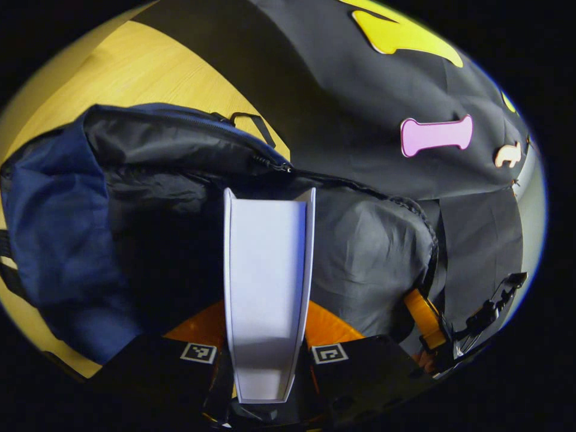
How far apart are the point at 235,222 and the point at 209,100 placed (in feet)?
1.06

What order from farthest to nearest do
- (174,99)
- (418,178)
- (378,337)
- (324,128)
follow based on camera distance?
(418,178)
(324,128)
(174,99)
(378,337)

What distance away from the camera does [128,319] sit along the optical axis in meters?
0.09

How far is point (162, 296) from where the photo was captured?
13.2cm

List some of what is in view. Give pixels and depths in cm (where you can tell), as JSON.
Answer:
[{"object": "white book", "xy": [266, 282], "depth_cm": 8.2}, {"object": "schoolbag", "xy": [62, 240]}]

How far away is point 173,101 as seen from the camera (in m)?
0.19

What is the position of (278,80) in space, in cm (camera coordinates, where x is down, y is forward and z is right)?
(-33.4, 31.5, -0.8)

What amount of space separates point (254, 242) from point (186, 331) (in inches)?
2.71

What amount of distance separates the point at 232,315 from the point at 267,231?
5.1 centimetres

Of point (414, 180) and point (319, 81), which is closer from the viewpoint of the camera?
point (319, 81)

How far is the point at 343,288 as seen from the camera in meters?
0.16

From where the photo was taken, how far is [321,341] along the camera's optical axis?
76 millimetres

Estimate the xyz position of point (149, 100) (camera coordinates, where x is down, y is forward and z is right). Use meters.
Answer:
(-0.175, 0.152, -0.173)

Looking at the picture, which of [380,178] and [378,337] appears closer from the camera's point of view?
[378,337]

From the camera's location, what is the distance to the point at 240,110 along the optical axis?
0.35 metres

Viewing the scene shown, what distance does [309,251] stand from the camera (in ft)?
0.28

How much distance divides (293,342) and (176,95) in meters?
0.35

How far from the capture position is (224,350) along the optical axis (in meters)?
0.07
